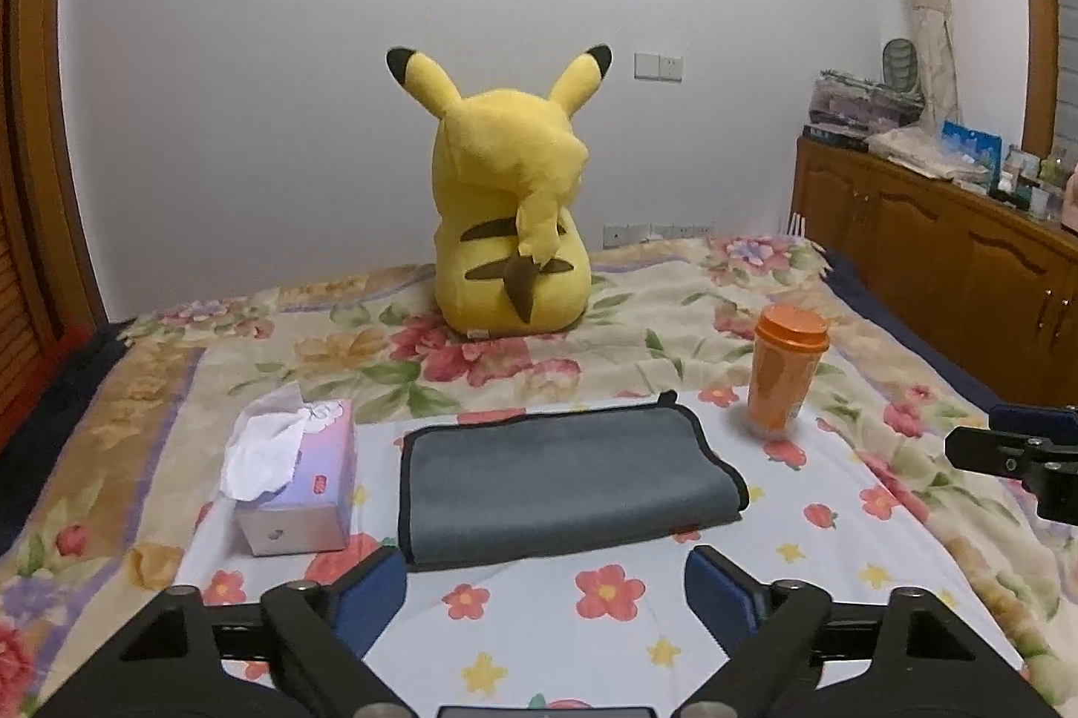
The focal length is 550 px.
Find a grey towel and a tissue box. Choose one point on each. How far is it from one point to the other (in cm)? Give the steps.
Grey towel: at (567, 486), depth ≈ 50.1 cm
Tissue box: at (300, 478), depth ≈ 42.7 cm
Gap across the image ≈ 22.4 cm
Depth gap = 50.1 - 42.7 = 7.4 cm
Straight-line distance = √(gap across the image² + depth gap²) = √(22.4² + 7.4²) = 23.6 cm
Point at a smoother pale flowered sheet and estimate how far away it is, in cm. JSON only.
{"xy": [582, 627], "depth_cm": 39.1}
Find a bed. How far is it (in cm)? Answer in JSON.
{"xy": [916, 508], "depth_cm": 49.8}
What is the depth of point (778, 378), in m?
0.544
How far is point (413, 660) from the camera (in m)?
0.361
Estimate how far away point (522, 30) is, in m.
1.378
